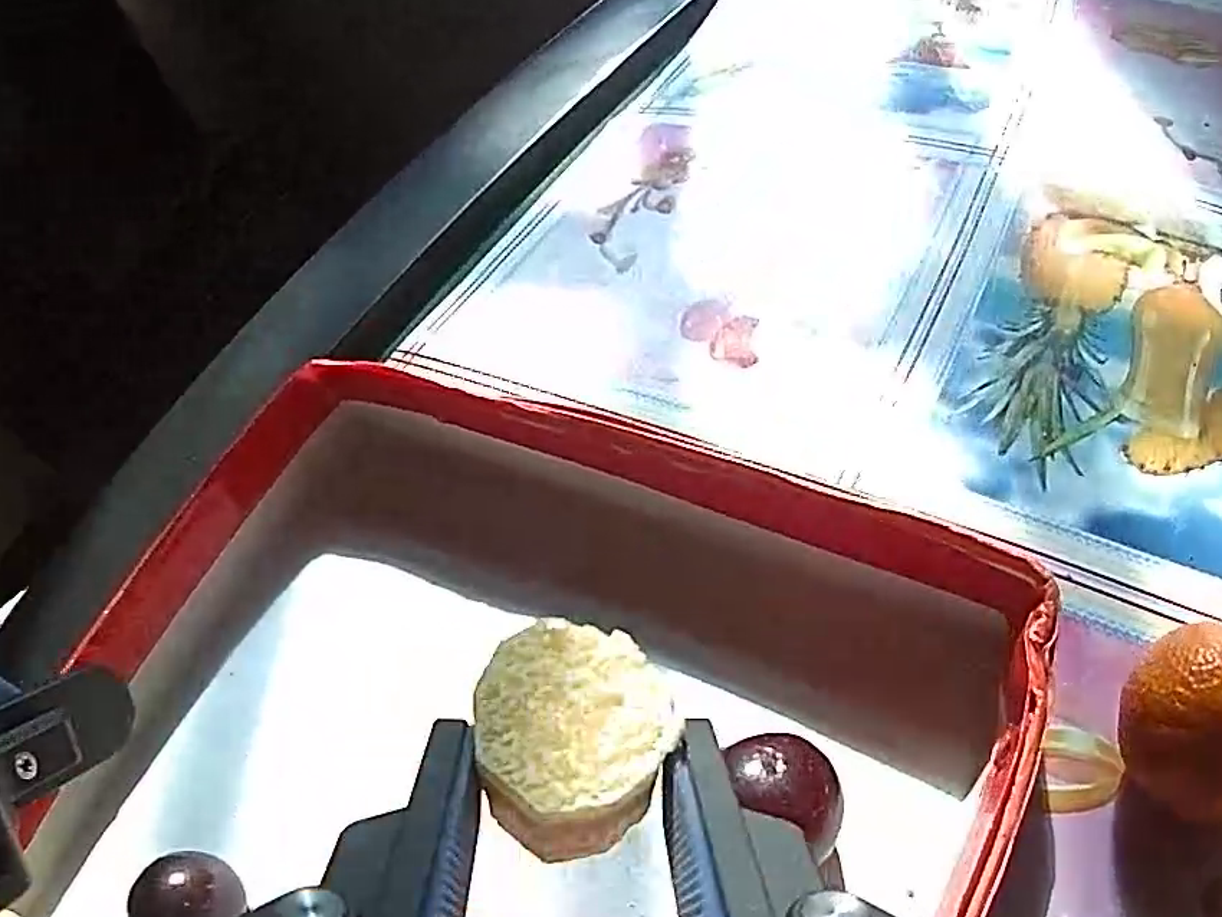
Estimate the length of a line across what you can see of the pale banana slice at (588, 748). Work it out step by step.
Real span ≈ 2.7 cm
Edge pixels: (473, 700), (656, 777)
Apparent span = sqrt((656 - 473)^2 + (777 - 700)^2) = 199 px
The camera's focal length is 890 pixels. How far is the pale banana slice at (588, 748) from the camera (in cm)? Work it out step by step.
Distance = focal length * real span / apparent span = 890 * 2.7 / 199 = 12.1 cm
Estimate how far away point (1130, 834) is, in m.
0.136
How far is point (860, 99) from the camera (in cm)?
29.2
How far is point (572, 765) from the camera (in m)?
0.114
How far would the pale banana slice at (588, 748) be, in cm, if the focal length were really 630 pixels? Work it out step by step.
Distance = focal length * real span / apparent span = 630 * 2.7 / 199 = 8.5 cm
